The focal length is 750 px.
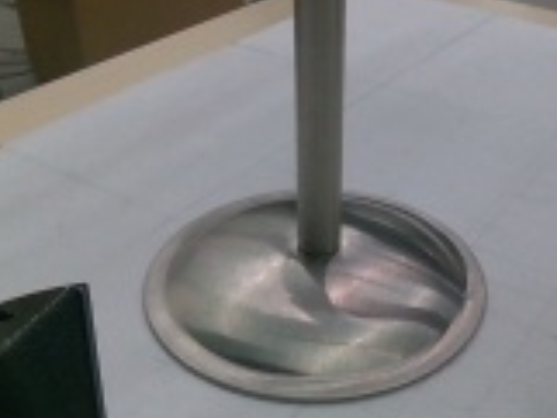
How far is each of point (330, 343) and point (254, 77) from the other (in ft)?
0.913

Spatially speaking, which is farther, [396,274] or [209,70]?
[209,70]

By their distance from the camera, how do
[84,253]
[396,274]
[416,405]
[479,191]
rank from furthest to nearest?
1. [479,191]
2. [84,253]
3. [396,274]
4. [416,405]

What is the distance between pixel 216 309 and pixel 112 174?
134 millimetres

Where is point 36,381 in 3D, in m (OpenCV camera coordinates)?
(-0.026, 0.019, 0.083)

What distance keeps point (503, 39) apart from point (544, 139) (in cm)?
17.6

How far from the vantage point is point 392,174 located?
417mm

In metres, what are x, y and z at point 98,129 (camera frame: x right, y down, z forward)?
(-0.104, -0.046, 0.469)

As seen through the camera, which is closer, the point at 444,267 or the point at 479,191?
the point at 444,267

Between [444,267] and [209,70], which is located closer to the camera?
[444,267]

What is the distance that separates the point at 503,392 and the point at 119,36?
1726 mm

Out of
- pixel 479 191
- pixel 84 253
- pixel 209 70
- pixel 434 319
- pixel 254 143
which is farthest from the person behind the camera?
pixel 209 70

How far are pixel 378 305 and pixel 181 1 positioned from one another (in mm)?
1746

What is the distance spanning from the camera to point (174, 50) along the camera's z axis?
23.35 inches

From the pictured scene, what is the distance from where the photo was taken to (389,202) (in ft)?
1.257

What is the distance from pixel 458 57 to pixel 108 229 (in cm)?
31.5

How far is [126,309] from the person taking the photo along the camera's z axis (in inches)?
12.79

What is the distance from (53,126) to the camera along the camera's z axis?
473 mm

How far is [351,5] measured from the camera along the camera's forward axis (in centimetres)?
67.0

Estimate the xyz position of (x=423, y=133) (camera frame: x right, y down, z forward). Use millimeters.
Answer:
(90, -47, 460)

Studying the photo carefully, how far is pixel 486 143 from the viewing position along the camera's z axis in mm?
448

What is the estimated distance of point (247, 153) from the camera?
44.0cm

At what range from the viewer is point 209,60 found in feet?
1.840
